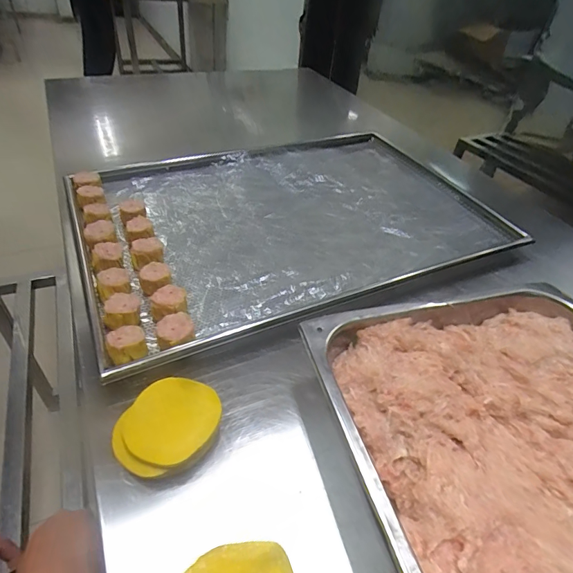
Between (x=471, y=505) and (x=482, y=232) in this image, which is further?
(x=482, y=232)

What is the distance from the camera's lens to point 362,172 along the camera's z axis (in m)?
0.777

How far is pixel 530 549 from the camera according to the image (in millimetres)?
278

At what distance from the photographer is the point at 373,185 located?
2.445ft

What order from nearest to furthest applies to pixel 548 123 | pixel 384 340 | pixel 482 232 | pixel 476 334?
pixel 384 340, pixel 476 334, pixel 482 232, pixel 548 123

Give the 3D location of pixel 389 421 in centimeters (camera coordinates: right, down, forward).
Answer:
(8.8, 11.4, 33.3)

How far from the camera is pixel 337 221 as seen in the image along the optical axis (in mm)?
645

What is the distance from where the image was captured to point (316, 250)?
0.570m

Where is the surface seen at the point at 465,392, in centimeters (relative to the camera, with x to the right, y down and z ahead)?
(17.1, 10.2, 37.7)

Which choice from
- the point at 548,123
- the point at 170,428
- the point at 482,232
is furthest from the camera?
the point at 548,123

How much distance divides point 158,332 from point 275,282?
164mm

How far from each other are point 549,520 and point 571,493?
0.032m

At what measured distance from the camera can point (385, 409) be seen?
13.31 inches

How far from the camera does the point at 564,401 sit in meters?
0.357

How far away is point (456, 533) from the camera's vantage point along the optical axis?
275mm

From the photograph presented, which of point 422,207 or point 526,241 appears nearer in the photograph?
point 526,241

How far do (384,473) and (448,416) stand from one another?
75 millimetres

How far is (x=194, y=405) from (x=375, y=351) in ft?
0.563

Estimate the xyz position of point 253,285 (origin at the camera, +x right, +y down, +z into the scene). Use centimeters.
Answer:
(-4.2, -0.1, 50.5)

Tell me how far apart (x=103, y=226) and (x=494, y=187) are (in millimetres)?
1925

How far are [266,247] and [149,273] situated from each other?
174mm

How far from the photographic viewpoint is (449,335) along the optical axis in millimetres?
403

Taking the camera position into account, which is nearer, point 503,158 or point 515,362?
point 515,362
